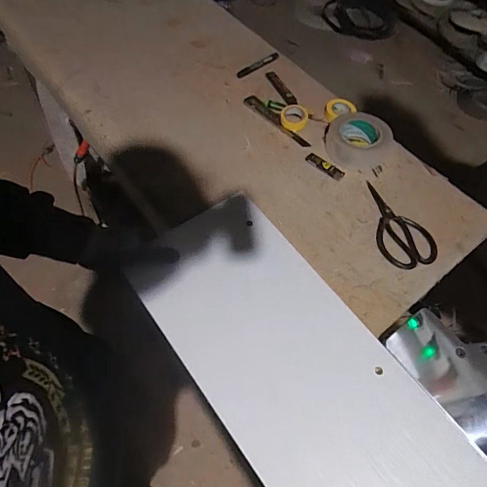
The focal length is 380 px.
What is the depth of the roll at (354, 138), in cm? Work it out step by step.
Edges: (324, 141), (393, 141)
Real size parallel to the image plane ≈ 14.3 cm
Size in the image = 393 − 324 = 69 px
Distance from the camera = focal length × real size / size in the image = 380 × 14.3 / 69 = 78.8 cm
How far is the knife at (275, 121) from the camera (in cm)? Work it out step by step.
Edges: (246, 97), (310, 145)
Real size parallel to the image plane ≈ 17.4 cm
Size in the image = √((310 − 246)² + (145 − 97)²) = 80 px
Distance from the camera = focal length × real size / size in the image = 380 × 17.4 / 80 = 82.6 cm
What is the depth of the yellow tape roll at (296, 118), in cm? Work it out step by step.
Edges: (279, 118), (309, 118)
Real size parallel to the image plane ≈ 6.2 cm
Size in the image = 309 − 279 = 30 px
Distance from the camera = focal length × real size / size in the image = 380 × 6.2 / 30 = 78.5 cm
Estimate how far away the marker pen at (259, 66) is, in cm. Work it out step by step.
Edges: (236, 76), (278, 53)
Real size parallel to the image plane ≈ 11.6 cm
Size in the image = √((278 − 236)² + (76 − 53)²) = 48 px
Distance from the camera = focal length × real size / size in the image = 380 × 11.6 / 48 = 91.8 cm
